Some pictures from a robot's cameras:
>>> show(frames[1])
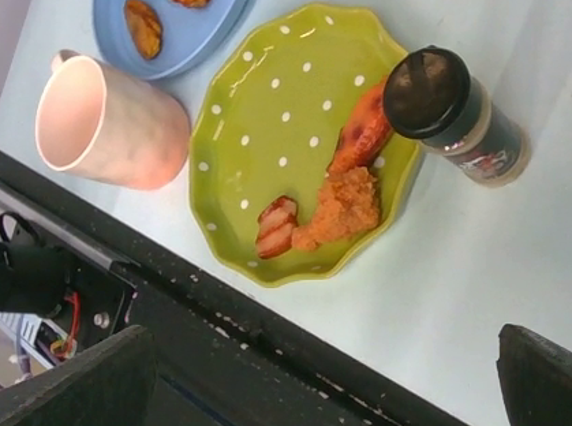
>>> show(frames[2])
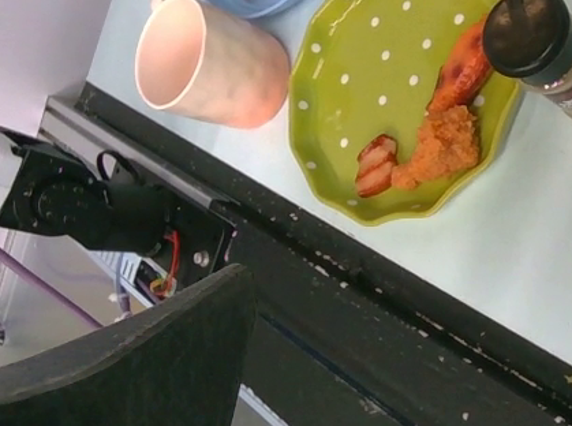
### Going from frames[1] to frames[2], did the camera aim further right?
No.

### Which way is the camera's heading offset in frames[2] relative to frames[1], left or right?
Left.

